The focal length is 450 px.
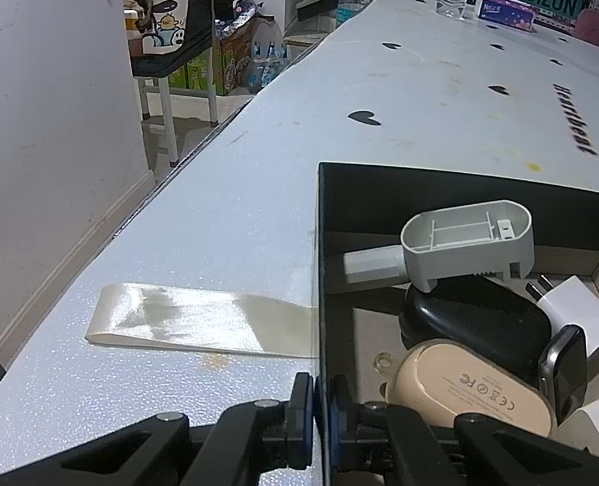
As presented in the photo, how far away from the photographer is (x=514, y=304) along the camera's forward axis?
0.197 meters

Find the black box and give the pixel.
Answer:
(324,262)

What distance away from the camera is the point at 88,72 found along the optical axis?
1059mm

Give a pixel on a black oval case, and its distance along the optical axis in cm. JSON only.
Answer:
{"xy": [473, 319], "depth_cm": 19.0}

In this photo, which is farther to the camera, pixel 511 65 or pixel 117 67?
pixel 117 67

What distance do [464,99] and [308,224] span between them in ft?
0.954

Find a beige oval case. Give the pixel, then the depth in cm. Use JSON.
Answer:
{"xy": [473, 393], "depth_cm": 15.3}

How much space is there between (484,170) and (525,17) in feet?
2.199

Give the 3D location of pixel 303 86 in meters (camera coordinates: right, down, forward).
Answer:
(0.002, -0.165, 0.448)

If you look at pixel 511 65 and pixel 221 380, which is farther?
pixel 511 65

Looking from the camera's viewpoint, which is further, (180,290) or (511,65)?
(511,65)

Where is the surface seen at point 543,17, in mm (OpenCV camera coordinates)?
(1032, -1007, 1534)

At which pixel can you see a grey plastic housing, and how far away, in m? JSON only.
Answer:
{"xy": [461, 242], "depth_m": 0.186}

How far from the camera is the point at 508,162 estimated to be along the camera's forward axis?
1.190ft

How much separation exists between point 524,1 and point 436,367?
6.628 feet

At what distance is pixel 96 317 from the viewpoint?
217mm

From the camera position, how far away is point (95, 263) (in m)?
0.251

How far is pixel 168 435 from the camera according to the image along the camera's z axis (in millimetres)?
81

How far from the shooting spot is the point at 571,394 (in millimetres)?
169

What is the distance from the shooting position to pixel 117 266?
0.250 meters

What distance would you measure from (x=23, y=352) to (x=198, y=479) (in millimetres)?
190
